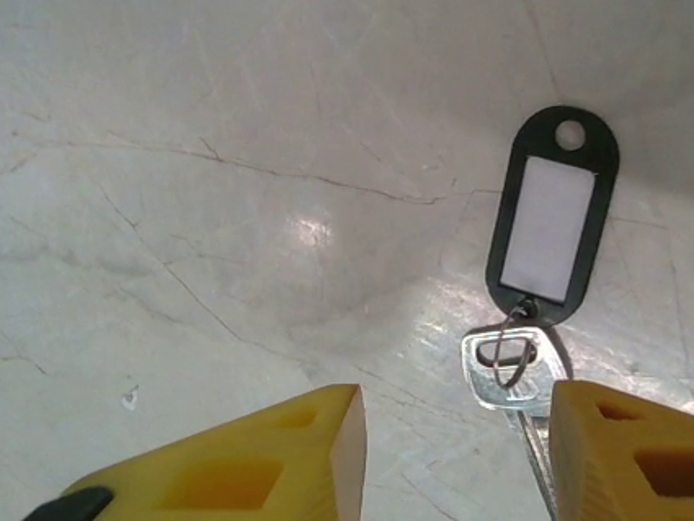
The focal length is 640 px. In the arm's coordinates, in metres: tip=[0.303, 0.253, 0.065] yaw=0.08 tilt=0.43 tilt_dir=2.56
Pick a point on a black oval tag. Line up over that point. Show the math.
Black oval tag: at (551, 214)
Going straight down, the gripper lands at: (534, 290)
Error right in the picture ≈ 0.003 m
Error up in the picture ≈ 0.017 m
Picture right, in the arm's axes = (cos(yaw), sin(yaw)) = (cos(0.08), sin(0.08)) = (0.997, 0.080)
Picture up, in the arm's axes = (-sin(yaw), cos(yaw)) = (-0.080, 0.997)
Move = error right * picture right + error up * picture up = 0.003 * (0.997, 0.080) + 0.017 * (-0.080, 0.997) = (0.002, 0.017) m
Target = tip + move = (0.303, 0.253) + (0.002, 0.017) = (0.305, 0.270) m
Length of the move = sqrt(0.002^2 + 0.017^2) = 0.017 m
Lined up before moving (within 0.02 m)? 0.017 < 0.02, so yes
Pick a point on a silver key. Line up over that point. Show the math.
Silver key: at (516, 368)
Going straight down, the gripper lands at: (534, 290)
Error right in the picture ≈ -0.004 m
Error up in the picture ≈ -0.021 m
Picture right, in the arm's axes = (cos(yaw), sin(yaw)) = (cos(0.08), sin(0.08)) = (0.997, 0.080)
Picture up, in the arm's axes = (-sin(yaw), cos(yaw)) = (-0.080, 0.997)
Move = error right * picture right + error up * picture up = -0.004 * (0.997, 0.080) + (-0.021) * (-0.080, 0.997) = (-0.002, -0.021) m
Target = tip + move = (0.303, 0.253) + (-0.002, -0.021) = (0.301, 0.232) m
Length of the move = sqrt((-0.002)^2 + (-0.021)^2) = 0.021 m
Lined up before moving (within 0.02 m)? 0.021 >= 0.02, so no
